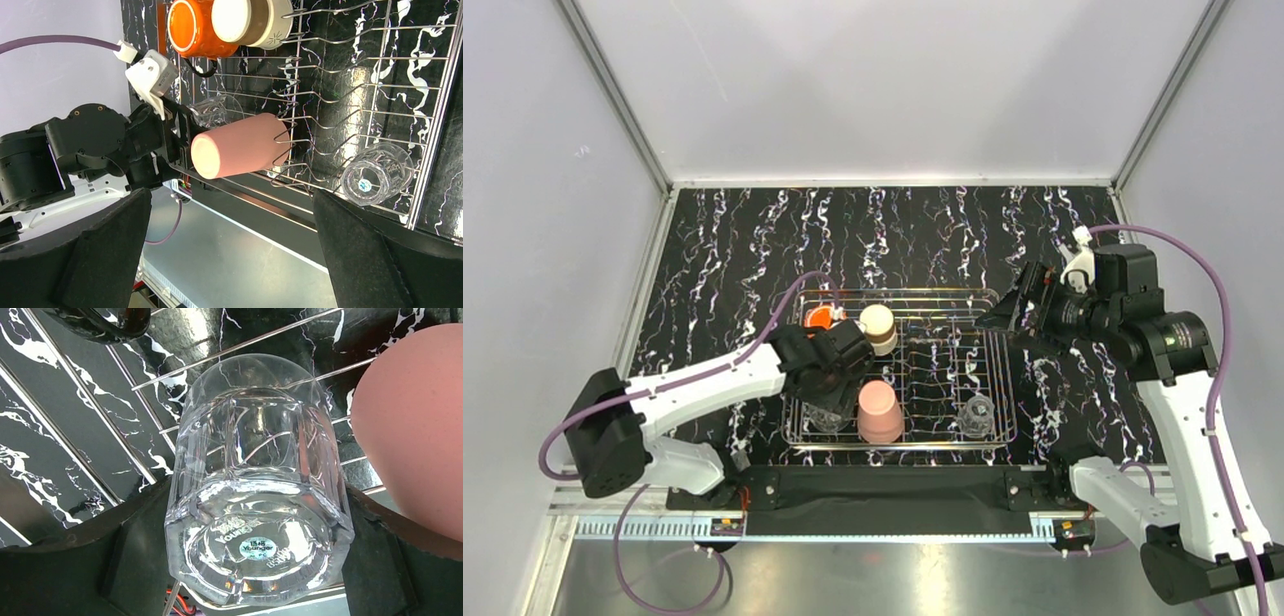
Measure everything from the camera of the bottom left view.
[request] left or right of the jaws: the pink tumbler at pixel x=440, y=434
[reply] right
